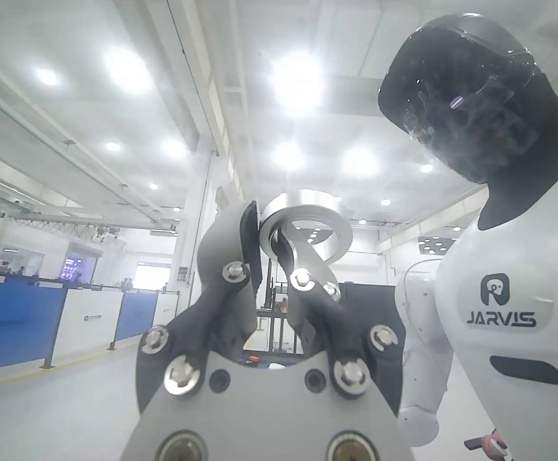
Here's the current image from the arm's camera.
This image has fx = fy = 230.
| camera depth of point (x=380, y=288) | 4.60 m |
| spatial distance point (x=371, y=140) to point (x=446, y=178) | 2.81 m |
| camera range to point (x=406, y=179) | 6.76 m |
